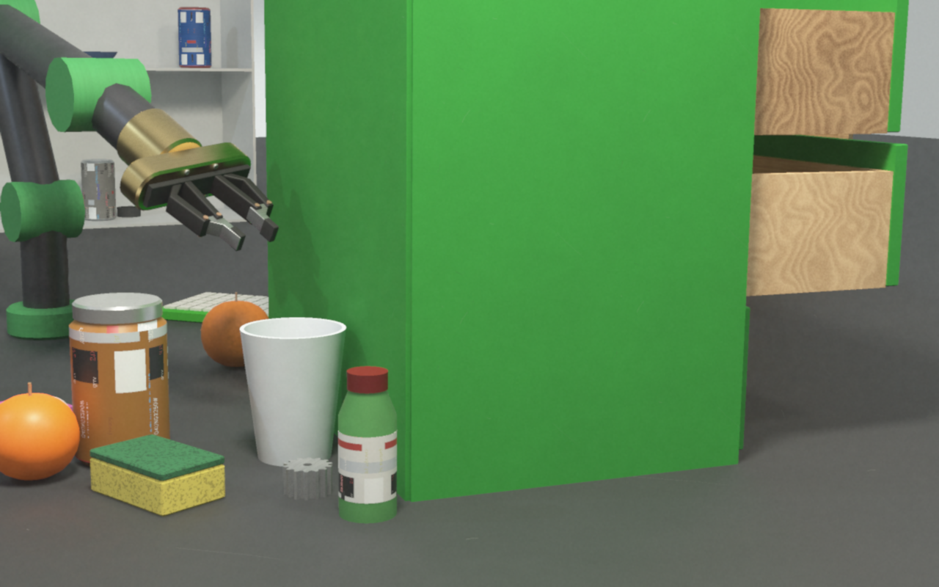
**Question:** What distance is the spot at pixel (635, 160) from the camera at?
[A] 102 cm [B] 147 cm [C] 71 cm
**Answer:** [A] 102 cm

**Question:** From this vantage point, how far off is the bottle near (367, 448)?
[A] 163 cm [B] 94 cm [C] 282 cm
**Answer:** [B] 94 cm

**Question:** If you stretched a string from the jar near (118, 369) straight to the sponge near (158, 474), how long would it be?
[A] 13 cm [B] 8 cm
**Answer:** [A] 13 cm

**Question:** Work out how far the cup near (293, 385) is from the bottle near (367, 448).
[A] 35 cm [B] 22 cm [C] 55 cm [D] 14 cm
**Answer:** [D] 14 cm

